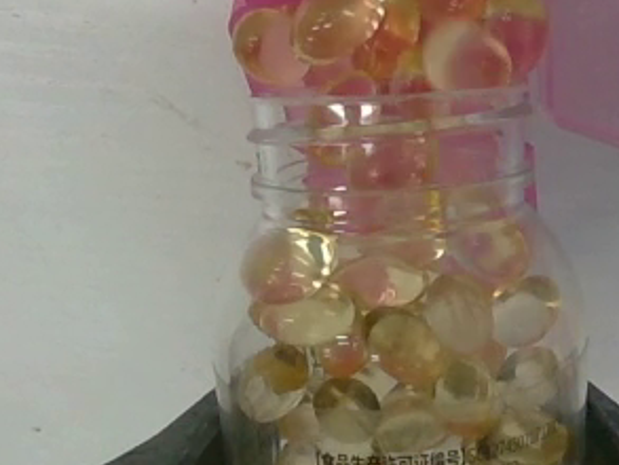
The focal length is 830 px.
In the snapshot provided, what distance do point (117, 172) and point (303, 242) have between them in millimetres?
67

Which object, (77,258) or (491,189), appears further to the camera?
(77,258)

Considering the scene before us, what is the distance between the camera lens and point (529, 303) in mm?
103

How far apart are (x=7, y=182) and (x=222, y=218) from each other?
40mm

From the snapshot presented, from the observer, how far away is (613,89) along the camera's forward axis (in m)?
0.143

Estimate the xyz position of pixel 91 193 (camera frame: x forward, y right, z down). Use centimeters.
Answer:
(16.6, -4.1, -0.7)

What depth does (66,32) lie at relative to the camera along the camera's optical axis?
142mm

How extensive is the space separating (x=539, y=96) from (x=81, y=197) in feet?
0.293

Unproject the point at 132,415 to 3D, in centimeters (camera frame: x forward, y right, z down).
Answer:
(22.0, -4.6, 4.8)

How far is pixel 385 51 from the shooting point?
107mm

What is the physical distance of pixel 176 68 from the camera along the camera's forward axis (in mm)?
146

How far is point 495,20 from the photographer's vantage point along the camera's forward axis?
0.109 meters

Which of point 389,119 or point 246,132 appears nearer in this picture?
point 389,119

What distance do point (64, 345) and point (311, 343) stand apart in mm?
113

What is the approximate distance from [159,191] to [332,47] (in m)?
0.068

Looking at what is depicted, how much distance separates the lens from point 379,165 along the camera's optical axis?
104 mm

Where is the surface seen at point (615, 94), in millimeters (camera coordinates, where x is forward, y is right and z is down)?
(144, 55, -25)

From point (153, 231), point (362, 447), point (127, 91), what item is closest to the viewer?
point (362, 447)

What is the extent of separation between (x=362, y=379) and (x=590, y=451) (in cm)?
3.6

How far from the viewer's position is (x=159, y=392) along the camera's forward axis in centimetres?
21.3

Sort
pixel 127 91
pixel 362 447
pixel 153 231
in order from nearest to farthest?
pixel 362 447, pixel 127 91, pixel 153 231

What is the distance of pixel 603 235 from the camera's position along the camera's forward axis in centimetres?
17.1

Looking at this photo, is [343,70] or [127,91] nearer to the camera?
[343,70]
